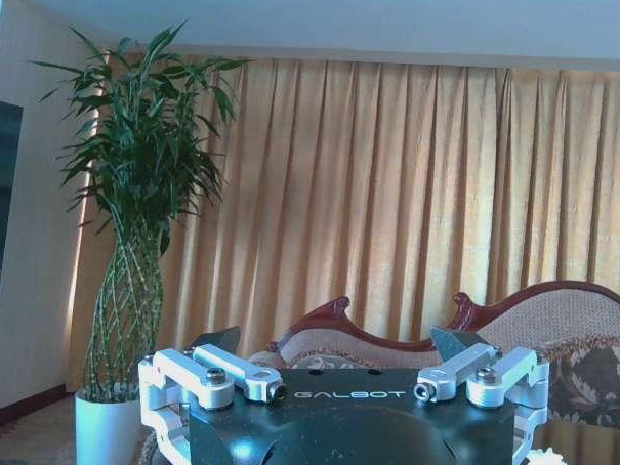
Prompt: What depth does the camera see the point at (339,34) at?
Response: 2.20 m

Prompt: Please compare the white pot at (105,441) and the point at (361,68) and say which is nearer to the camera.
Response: the white pot at (105,441)

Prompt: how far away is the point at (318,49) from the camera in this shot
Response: 2.46 m

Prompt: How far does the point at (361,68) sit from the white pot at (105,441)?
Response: 2.49 m

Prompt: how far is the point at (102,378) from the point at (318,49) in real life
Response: 2.16 m

